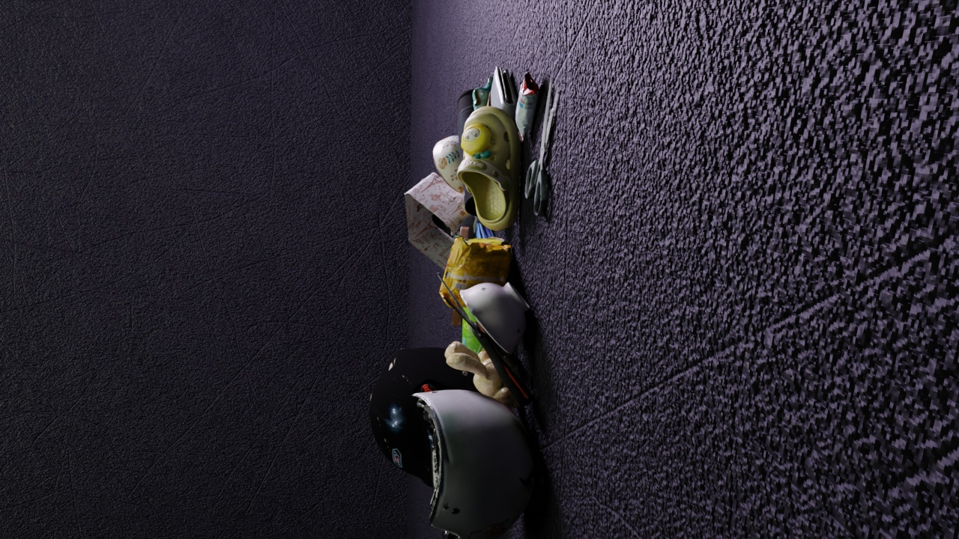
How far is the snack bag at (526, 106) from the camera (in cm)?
95.2
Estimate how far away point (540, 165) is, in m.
0.892
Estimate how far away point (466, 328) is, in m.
1.133
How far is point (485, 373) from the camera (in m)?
0.999
